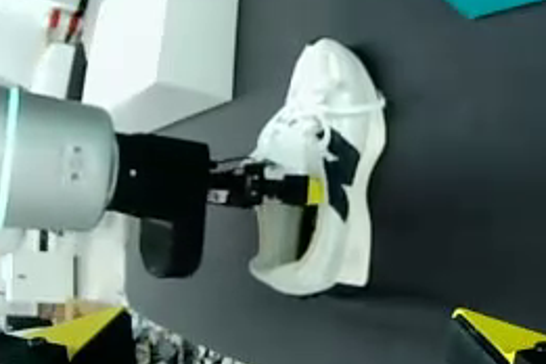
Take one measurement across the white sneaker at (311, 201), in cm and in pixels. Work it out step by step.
Real size ≈ 27.5 cm
Endpoints: (300, 293), (331, 40)
Size in pixels = √((331 - 300)² + (293 - 40)²) = 255 px
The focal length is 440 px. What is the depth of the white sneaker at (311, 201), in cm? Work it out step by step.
Distance from the camera = focal length · real size / size in pixels = 440 · 27.5 / 255 = 47.5 cm
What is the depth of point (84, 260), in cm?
341.9
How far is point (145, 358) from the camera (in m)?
2.049
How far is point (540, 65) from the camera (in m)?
0.358
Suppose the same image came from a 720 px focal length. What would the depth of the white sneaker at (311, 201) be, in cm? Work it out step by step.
Distance from the camera = focal length · real size / size in pixels = 720 · 27.5 / 255 = 77.6 cm
